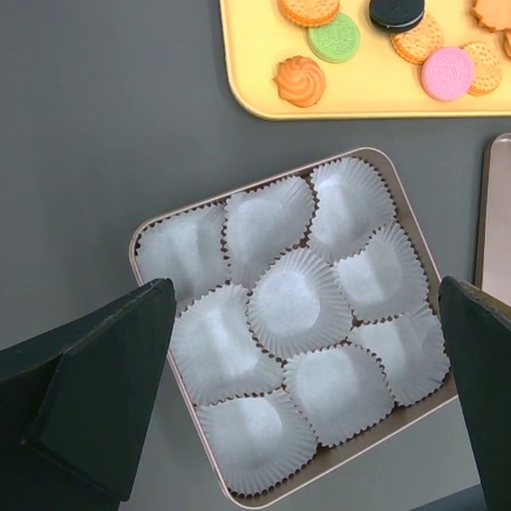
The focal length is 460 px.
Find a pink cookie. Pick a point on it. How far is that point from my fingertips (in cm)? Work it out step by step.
Where the fingertips would meet: pixel (305, 289), depth: about 14.9 cm
Pink cookie: pixel (445, 76), depth: about 38.4 cm
Forward = object depth - fingertip depth = 38.4 - 14.9 = 23.5 cm
Right of the fingertips: about 12.0 cm
Down from the fingertips: about -14.9 cm
Distance = sqrt(forward^2 + right^2 + down^2) = sqrt(23.5^2 + 12.0^2 + (-14.9)^2) = 30.3 cm
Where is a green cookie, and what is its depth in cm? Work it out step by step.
Location: (334, 41)
Opposite edges: (327, 23), (345, 60)
Apparent size = sqrt((345 - 327)^2 + (60 - 23)^2) = 41 px
Real size: about 3.3 cm
Distance from the camera = focal length * real size / apparent size = 460 * 3.3 / 41 = 37.0 cm
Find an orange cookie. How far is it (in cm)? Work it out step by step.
Location: (308, 0)
Opposite edges: (279, 1), (339, 1)
Apparent size = 339 - 279 = 60 px
Real size: about 4.8 cm
Distance from the camera = focal length * real size / apparent size = 460 * 4.8 / 60 = 36.8 cm
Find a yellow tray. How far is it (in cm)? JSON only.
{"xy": [373, 86], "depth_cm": 37.9}
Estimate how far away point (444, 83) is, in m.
0.385
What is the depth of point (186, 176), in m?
0.327
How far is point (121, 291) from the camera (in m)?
0.306
